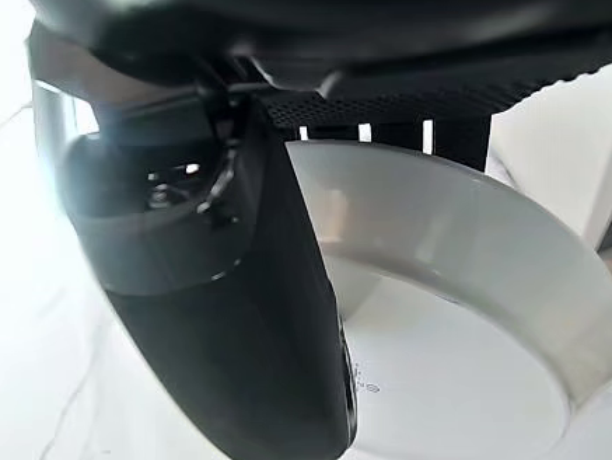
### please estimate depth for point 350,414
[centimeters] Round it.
approximately 9cm

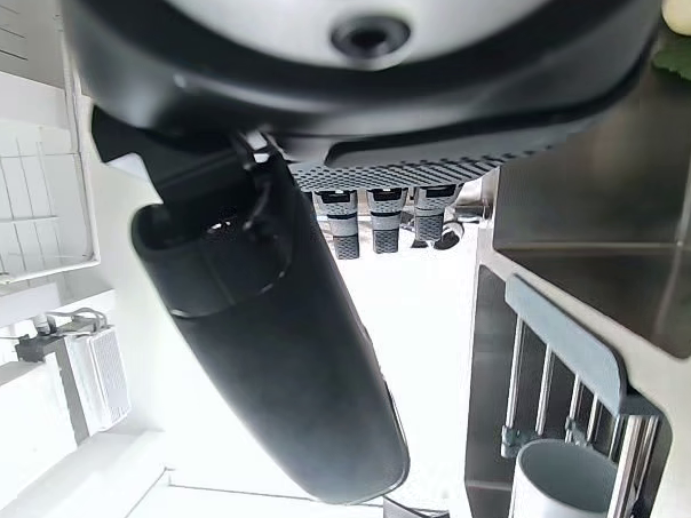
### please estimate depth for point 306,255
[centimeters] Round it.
approximately 6cm

